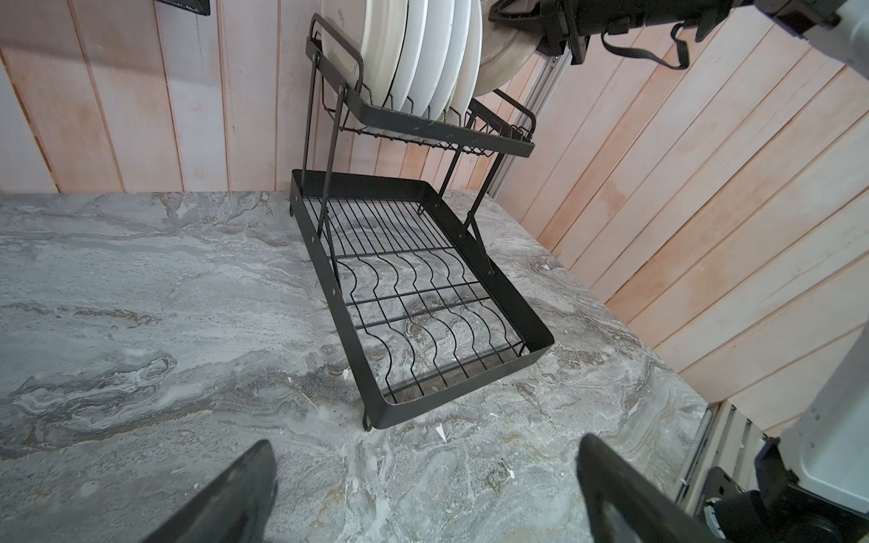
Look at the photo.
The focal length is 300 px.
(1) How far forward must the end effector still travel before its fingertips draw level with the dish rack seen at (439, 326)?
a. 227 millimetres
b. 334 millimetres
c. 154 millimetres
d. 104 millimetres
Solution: b. 334 millimetres
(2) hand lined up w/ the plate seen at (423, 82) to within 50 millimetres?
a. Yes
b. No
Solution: b. No
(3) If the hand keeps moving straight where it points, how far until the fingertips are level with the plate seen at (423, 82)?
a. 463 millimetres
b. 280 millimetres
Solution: b. 280 millimetres
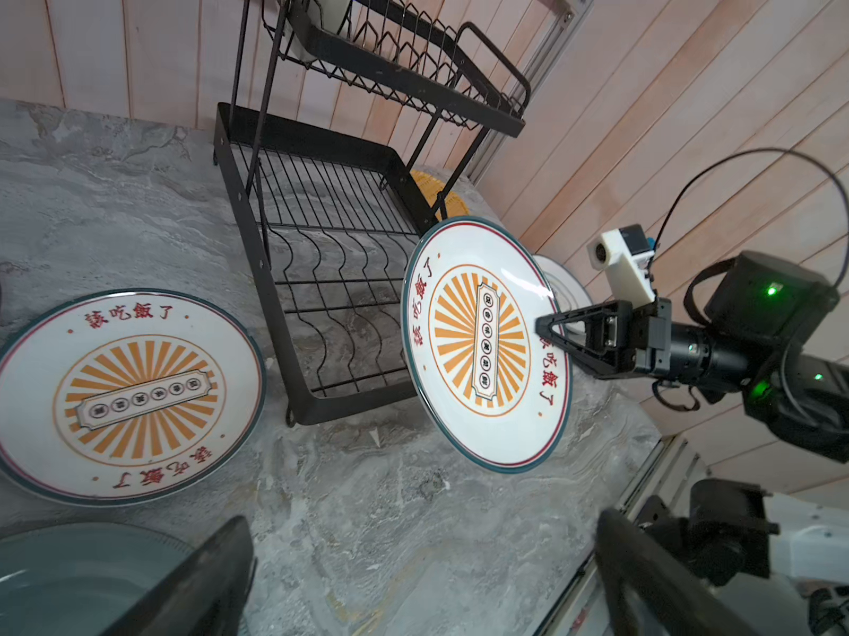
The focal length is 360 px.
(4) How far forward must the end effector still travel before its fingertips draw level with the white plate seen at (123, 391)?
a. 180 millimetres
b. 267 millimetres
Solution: a. 180 millimetres
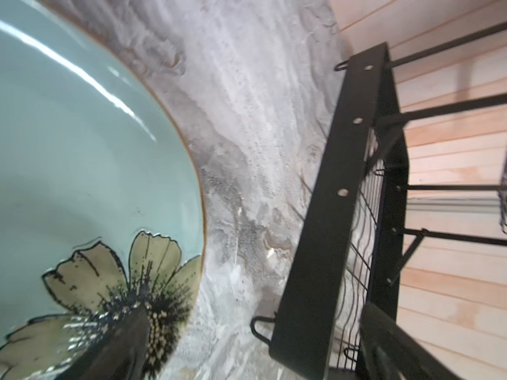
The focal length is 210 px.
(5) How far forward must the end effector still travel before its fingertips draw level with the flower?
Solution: 18 millimetres
